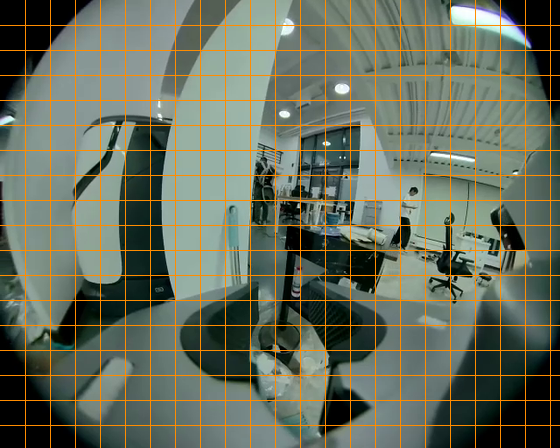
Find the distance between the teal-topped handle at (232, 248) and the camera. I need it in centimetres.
Approximately 32cm
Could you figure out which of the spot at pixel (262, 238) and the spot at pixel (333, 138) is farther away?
The spot at pixel (333, 138)
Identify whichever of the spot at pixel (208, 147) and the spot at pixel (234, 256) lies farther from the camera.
The spot at pixel (234, 256)
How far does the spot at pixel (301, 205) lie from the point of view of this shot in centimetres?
Approximately 384cm
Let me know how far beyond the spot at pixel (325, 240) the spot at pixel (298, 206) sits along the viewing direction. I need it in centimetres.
Approximately 332cm
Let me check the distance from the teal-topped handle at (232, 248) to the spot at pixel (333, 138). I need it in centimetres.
Approximately 691cm
